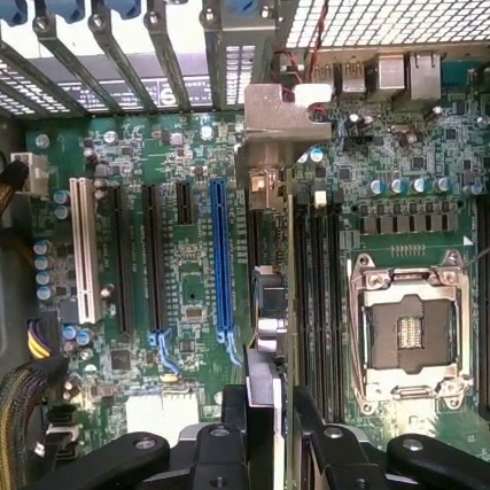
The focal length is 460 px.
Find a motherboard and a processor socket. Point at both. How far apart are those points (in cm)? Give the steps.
Motherboard: pixel (409, 192), depth ≈ 27.7 cm
Processor socket: pixel (411, 312), depth ≈ 28.0 cm
Gap in the image plane ≈ 7.4 cm
Depth gap = 28.0 - 27.7 = 0.3 cm
Straight-line distance = sqrt(gap in the image plane^2 + depth gap^2) = sqrt(7.4^2 + 0.3^2) = 7.4 cm
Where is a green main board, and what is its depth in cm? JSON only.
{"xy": [117, 367], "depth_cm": 28.2}
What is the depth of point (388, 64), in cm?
24.5
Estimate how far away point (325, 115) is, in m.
0.267
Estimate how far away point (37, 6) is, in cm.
15.9
